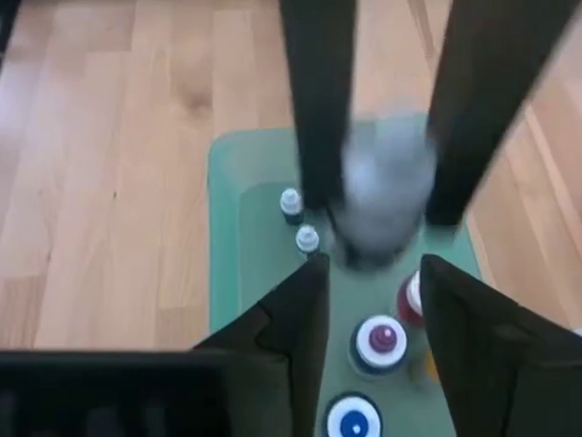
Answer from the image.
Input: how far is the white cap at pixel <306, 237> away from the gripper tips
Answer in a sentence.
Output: The fingertips are 203 mm from the white cap at pixel <306, 237>.
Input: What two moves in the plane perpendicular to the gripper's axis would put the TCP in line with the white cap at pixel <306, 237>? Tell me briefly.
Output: Shift 33 mm to the left and 67 mm down.
